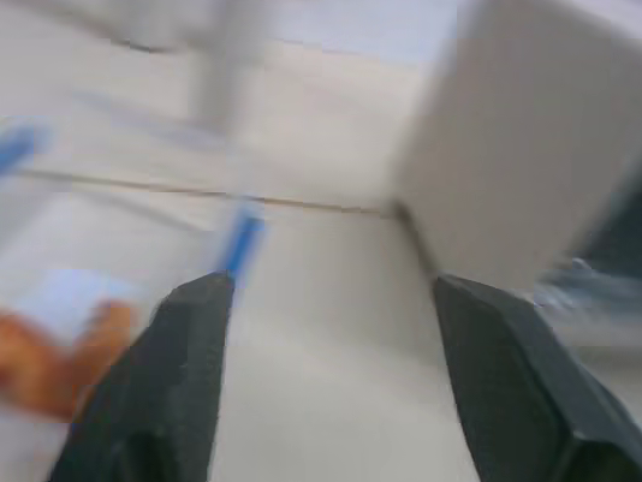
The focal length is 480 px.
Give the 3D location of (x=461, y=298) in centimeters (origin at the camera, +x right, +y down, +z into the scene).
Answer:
(2.6, 1.1, 8.9)

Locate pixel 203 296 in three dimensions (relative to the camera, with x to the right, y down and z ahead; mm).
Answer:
(-20, 10, 81)

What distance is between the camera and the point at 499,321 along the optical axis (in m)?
0.074

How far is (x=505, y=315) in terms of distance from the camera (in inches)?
2.90

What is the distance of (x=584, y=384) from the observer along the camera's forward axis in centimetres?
6.3

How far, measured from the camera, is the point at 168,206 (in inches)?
12.16

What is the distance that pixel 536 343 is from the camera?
2.70 inches

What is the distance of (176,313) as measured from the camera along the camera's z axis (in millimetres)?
74

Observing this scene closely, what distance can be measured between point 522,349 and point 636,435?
0.65 inches

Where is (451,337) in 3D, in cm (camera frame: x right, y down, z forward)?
(2.5, 1.9, 9.3)

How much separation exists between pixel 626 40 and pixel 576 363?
8.16 inches

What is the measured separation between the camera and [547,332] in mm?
72

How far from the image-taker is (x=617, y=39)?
0.219 m

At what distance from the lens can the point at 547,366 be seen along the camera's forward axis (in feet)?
0.212
